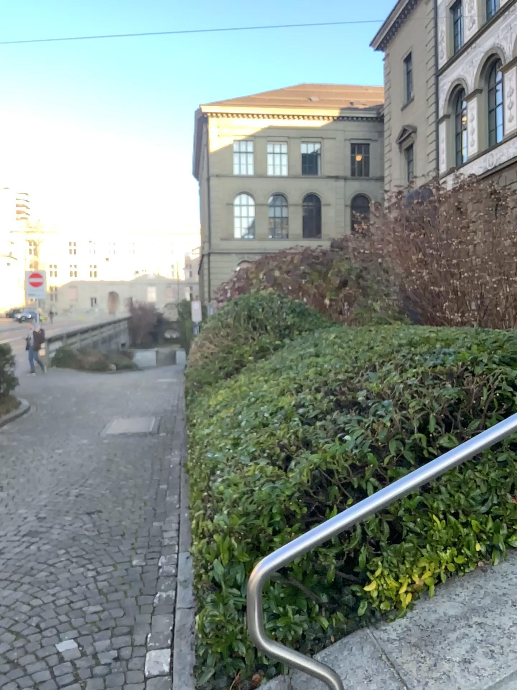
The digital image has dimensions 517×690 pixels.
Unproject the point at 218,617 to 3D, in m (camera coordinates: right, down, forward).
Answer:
(-0.18, 1.25, 2.58)

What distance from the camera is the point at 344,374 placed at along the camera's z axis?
376 centimetres

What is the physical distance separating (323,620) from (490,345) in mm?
1708

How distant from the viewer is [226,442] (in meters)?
3.59

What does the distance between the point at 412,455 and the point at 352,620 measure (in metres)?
0.74

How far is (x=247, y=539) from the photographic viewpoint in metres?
2.48

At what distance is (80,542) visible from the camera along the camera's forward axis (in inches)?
169

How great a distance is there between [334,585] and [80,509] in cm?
311

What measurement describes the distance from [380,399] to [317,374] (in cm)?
115

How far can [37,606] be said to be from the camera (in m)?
3.39

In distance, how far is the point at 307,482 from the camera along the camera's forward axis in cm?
245

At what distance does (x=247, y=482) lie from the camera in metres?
2.69

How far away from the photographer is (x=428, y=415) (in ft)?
8.46

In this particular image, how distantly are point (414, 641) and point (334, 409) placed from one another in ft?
3.98

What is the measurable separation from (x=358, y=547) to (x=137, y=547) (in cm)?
229

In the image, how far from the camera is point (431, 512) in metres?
2.44

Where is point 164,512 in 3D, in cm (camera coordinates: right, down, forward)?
(-80, 149, 495)

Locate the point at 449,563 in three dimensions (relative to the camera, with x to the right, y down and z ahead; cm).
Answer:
(82, 96, 245)
